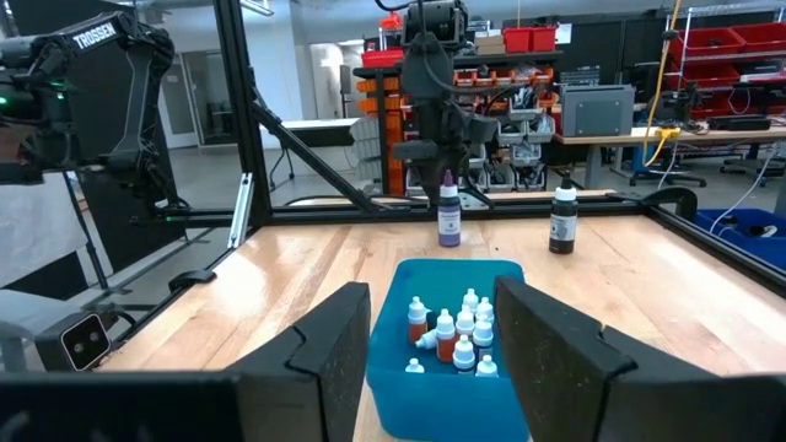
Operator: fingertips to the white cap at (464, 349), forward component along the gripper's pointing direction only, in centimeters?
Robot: 19.3 centimetres.
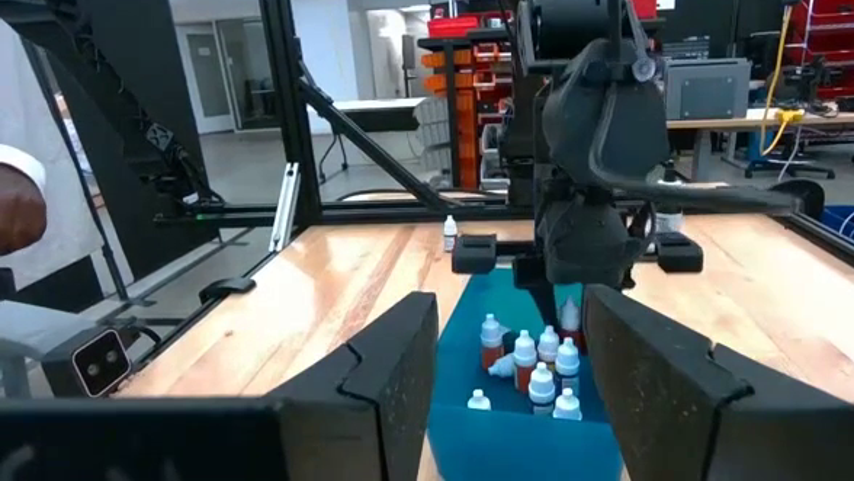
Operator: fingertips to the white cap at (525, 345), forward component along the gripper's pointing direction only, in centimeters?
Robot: 21.4 centimetres.
